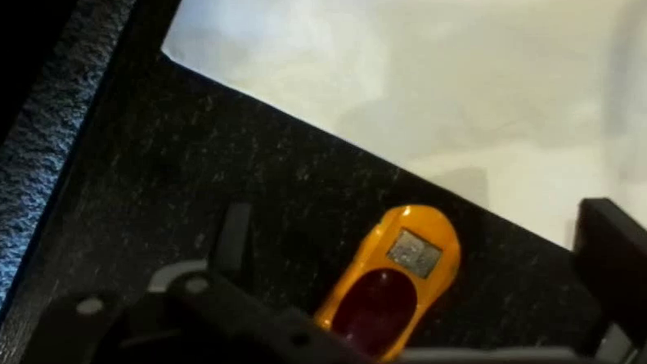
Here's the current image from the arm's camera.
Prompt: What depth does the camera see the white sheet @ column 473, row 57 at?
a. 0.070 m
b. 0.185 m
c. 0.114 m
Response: b

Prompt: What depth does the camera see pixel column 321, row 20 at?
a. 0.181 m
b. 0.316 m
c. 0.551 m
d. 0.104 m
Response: a

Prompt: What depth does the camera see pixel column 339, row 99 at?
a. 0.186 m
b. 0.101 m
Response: a

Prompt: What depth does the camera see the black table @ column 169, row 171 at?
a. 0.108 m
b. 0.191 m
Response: b

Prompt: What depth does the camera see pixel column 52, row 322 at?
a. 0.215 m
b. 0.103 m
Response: b

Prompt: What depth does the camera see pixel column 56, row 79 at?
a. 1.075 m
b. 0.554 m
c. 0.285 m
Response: b

